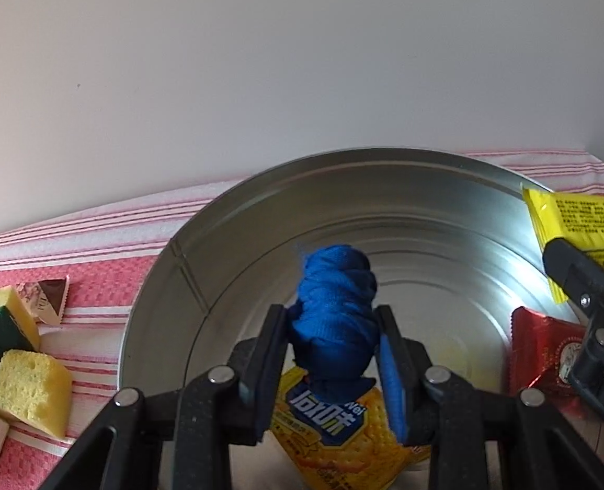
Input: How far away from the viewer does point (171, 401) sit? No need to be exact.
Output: Point (171, 401) appears at a camera distance of 7 centimetres.
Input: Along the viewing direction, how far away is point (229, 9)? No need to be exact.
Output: Seen from the camera, point (229, 9) lies at a depth of 22 centimetres.
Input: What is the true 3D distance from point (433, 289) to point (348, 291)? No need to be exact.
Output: The direct distance between point (433, 289) and point (348, 291) works out to 12 centimetres.
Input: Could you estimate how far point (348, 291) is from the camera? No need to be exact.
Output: The camera is separated from point (348, 291) by 10 centimetres.
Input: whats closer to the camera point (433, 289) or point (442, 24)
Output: Between point (433, 289) and point (442, 24), the one closer to the camera is point (433, 289).
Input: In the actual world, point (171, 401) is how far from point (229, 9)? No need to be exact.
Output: Point (229, 9) lies at a distance from point (171, 401) of about 28 centimetres.
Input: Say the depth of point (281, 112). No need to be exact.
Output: From where the picture was taken, point (281, 112) is about 29 centimetres away.
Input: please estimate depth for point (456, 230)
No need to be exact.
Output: Point (456, 230) has a depth from the camera of 23 centimetres.
